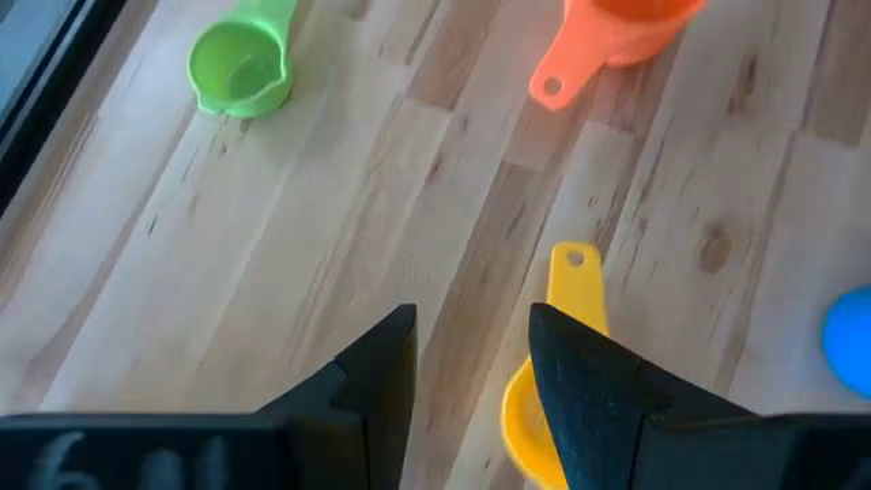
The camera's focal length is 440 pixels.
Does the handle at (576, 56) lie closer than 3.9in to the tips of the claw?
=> No
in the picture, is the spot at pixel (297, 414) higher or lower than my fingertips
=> Lower
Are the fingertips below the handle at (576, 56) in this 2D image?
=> Yes
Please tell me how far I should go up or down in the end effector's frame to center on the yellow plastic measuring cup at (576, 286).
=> 5.2cm down
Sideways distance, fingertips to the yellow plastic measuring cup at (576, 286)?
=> 6.9cm to the right
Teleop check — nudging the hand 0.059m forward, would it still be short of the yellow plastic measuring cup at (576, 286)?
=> Yes
